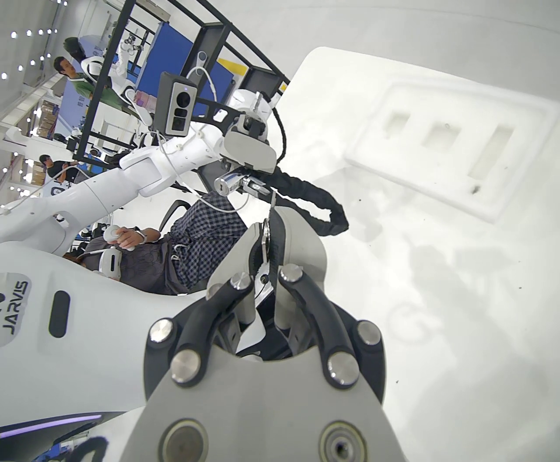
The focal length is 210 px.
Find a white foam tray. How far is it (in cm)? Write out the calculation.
Pixel: (460, 143)
Edge pixels: (426, 194), (473, 82)
Span in pixels = √((473 − 426)² + (194 − 82)²) = 121 px
True span ≈ 21.5 cm
Depth = focal length × true span ÷ span in pixels = 210 × 21.5 ÷ 121 = 37.3 cm
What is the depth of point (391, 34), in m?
1.117
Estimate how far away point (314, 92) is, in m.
0.626
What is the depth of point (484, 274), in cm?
32.5
